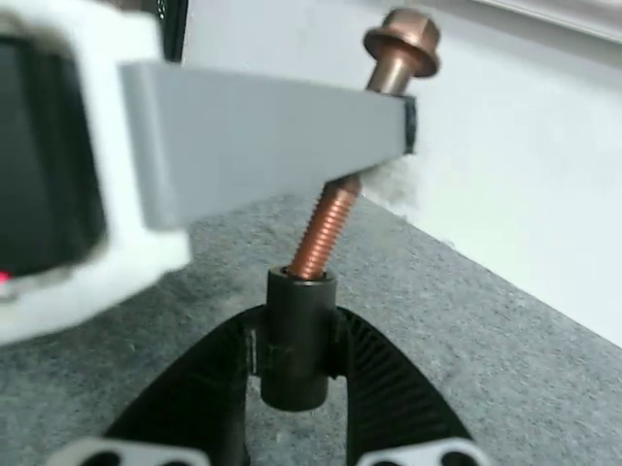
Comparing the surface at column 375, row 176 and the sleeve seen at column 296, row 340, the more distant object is the surface at column 375, row 176.
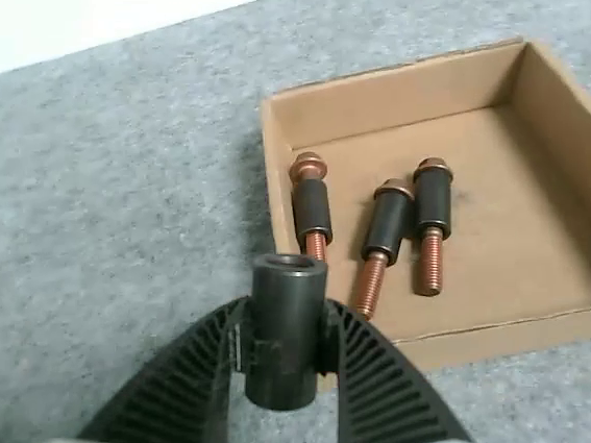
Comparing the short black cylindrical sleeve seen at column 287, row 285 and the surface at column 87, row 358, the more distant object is the surface at column 87, row 358.
